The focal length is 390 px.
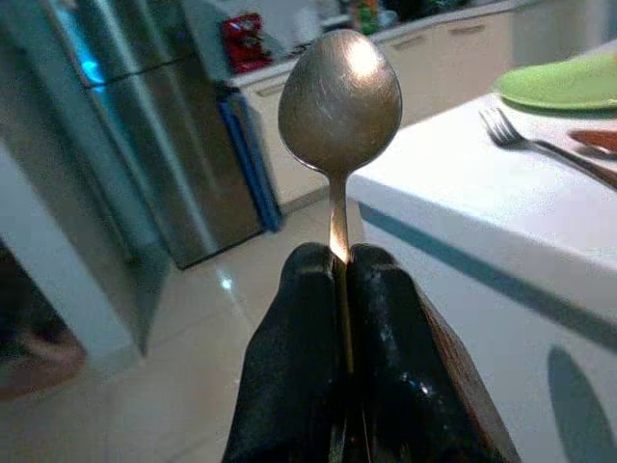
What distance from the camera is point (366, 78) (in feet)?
0.416

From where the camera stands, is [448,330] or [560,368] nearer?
[448,330]

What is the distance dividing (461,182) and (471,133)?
10.6cm

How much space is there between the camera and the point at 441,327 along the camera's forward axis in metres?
0.066

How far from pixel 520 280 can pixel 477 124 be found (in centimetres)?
21.4

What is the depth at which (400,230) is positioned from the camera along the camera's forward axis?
1.064 ft

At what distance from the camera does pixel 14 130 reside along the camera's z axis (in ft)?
3.606

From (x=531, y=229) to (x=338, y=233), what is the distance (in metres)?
0.156

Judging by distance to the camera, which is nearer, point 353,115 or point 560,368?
point 353,115

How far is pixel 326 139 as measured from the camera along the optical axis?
12.7 centimetres

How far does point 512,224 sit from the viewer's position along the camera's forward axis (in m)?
0.225

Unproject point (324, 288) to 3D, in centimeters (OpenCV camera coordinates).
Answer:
(0.3, 1.1, 7.3)

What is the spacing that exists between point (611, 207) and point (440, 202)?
95mm

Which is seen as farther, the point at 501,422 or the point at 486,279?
the point at 486,279

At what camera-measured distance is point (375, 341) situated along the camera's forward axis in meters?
0.065

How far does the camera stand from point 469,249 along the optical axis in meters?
0.255

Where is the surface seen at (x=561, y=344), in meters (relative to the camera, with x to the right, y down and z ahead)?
(0.140, 0.064, 0.215)
